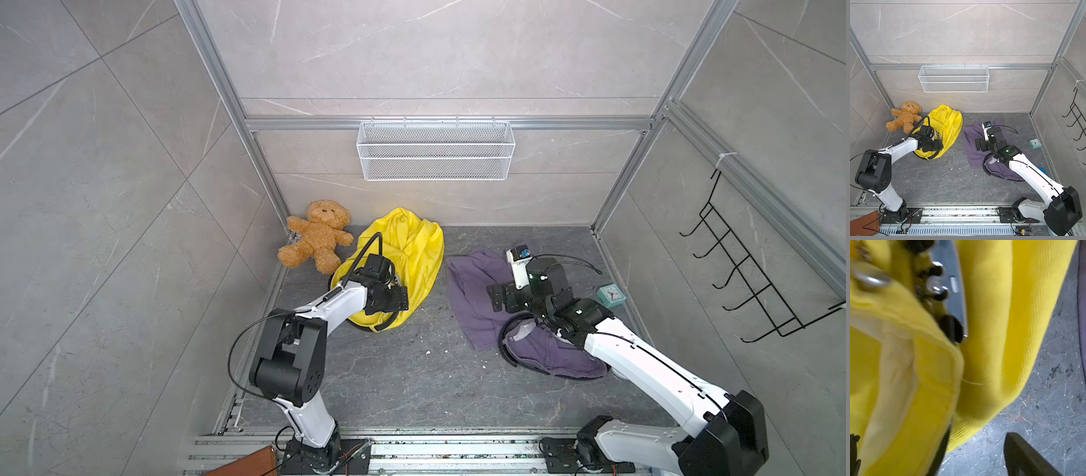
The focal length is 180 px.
Operator: Determine whether the point at [857, 382] is positioned farther from the camera than the point at [1058, 336]. Write 1 for yes and 0 for no.
Robot: 0
Operator: how far away is the point at [1085, 277] from the camera in this shot
Roughly is fine.
Robot: 180 mm
Operator: Could you check if the point at [1058, 390] is closer to the camera than 400 mm? Write 1 for yes and 0 for no.
Robot: 1
